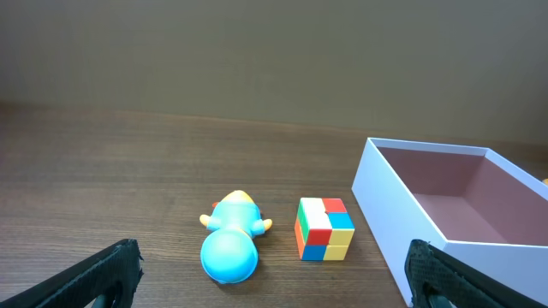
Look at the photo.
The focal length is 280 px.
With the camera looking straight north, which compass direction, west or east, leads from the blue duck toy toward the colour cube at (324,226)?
east
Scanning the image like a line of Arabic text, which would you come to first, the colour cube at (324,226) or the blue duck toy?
the colour cube
